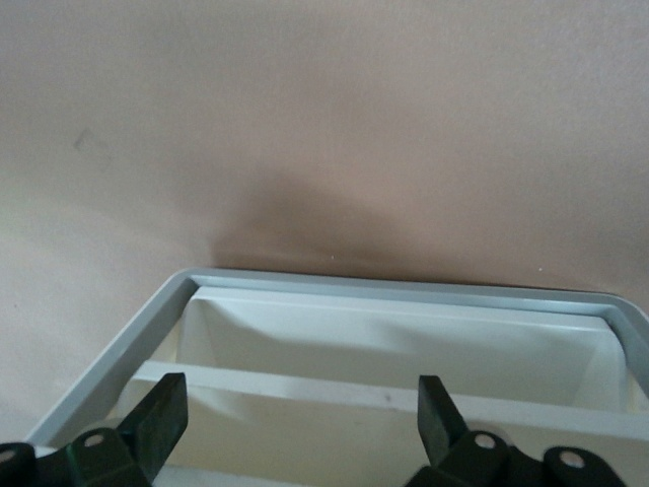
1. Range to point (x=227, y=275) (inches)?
10.3 in
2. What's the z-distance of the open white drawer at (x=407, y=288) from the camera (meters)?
0.243 m
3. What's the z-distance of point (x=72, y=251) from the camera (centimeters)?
30.4 cm
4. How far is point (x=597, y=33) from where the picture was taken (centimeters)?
17.0 cm
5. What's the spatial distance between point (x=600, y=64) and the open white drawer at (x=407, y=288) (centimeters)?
14.7 cm
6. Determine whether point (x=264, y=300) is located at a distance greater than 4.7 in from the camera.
yep
